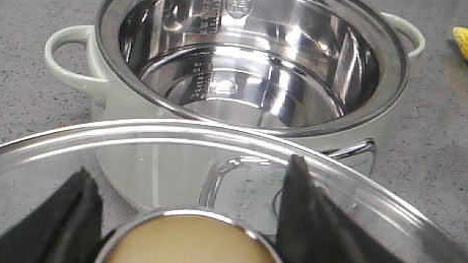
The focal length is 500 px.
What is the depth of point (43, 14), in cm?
62.0
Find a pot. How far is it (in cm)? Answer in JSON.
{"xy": [244, 44], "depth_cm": 48.3}
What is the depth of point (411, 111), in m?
0.544
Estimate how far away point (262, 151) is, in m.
0.202
